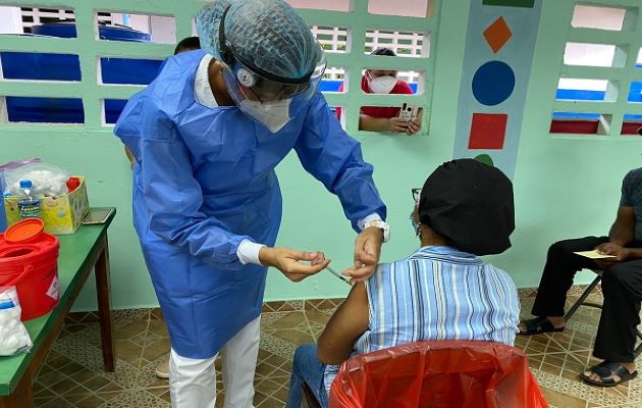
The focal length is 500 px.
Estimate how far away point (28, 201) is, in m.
1.563
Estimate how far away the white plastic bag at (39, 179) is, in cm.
162.2
